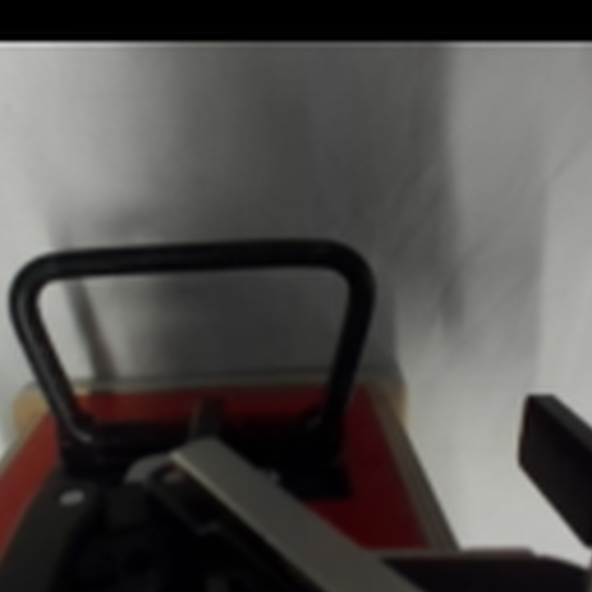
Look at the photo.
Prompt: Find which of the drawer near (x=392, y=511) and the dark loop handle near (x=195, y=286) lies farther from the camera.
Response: The dark loop handle.

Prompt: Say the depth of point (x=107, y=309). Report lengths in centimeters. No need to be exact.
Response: 21cm.

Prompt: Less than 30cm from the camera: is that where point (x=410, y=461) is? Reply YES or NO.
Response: YES.

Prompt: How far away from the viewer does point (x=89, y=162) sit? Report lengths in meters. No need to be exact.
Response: 0.19m.

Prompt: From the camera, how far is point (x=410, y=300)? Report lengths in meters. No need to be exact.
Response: 0.22m.

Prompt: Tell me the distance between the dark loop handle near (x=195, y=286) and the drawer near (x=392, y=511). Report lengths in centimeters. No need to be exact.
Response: 11cm.

